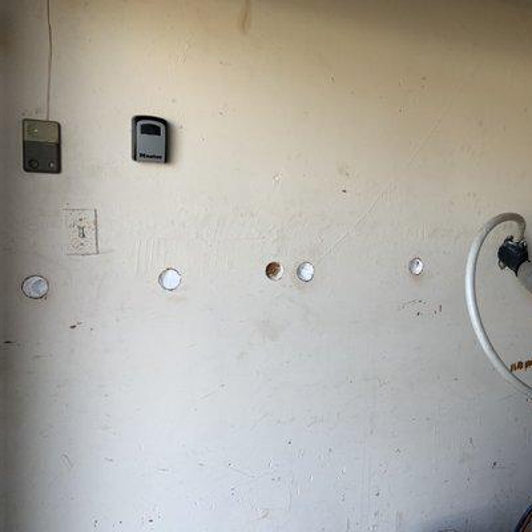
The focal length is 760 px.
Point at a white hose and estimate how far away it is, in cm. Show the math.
Position in the image: (474, 301)
Edge pixels: (484, 224), (518, 390)
Size in the image = √((518 - 484)² + (390 - 224)²) = 169 px
Physical size ≈ 51.4 cm
Distance from the camera = focal length · physical size / size in the image = 760 · 51.4 / 169 = 231.1 cm
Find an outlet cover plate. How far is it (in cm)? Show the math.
Position in the image: (81, 232)
Edge pixels: (80, 209), (83, 254)
Size in the image = √((83 - 80)² + (254 - 209)²) = 45 px
Physical size ≈ 11.4 cm
Distance from the camera = focal length · physical size / size in the image = 760 · 11.4 / 45 = 192.5 cm
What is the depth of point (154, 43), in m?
1.922
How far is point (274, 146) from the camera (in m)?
2.088
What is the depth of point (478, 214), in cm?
241.8
